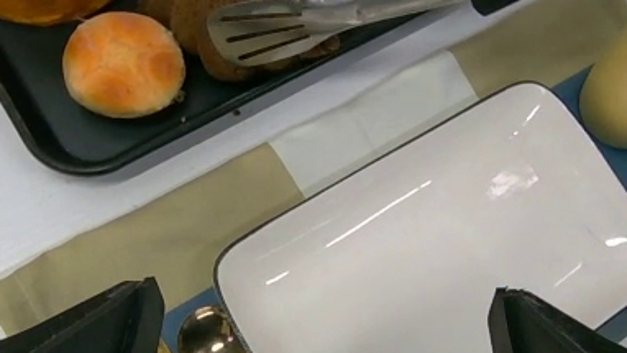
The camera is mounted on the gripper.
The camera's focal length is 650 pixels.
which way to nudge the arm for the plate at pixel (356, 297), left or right Right
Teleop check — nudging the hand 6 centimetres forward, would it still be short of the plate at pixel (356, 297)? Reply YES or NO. YES
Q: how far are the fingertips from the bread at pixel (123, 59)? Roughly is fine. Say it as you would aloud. Twenty-six centimetres
